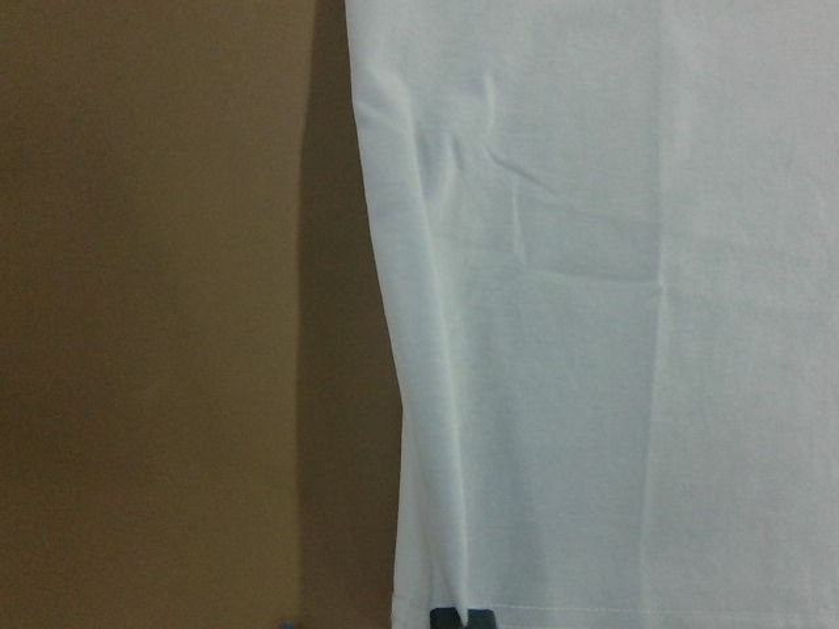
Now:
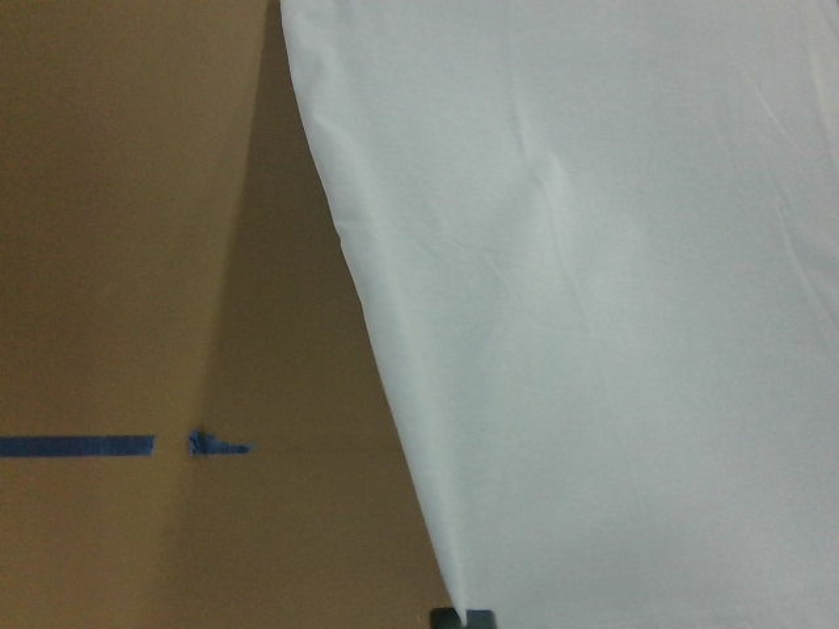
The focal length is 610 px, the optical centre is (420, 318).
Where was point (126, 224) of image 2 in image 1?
[190, 270]
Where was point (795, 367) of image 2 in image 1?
out of view
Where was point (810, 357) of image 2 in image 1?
out of view
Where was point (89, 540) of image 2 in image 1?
out of view
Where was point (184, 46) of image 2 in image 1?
[278, 20]
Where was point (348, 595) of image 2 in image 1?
out of view
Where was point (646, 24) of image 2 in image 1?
out of view
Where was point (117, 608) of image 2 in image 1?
out of view
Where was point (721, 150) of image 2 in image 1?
out of view
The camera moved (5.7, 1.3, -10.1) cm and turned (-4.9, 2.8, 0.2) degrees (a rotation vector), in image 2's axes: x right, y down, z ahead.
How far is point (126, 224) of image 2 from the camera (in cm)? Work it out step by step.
Match in image 1: (190, 270)
Lens distortion: small
Corrected for the turn = (190, 270) rotated by (4.9, -2.8, -0.2) degrees = (152, 216)
Parallax in x = 152 − 126 = 26 px
Pixels from centre = 152 − 420 = -268 px
Depth = (focal length × move right − pixels from centre × move ahead) ÷ parallax = (610 × 5.7 − (-268) × (-10.1)) ÷ 26 = (3477 − 2706.8) ÷ 26 = 770.2 ÷ 26 = 29.6 cm
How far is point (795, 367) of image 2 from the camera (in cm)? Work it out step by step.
Match in image 1: out of view, so can't triangulate
Depth ≈ 40.4 cm
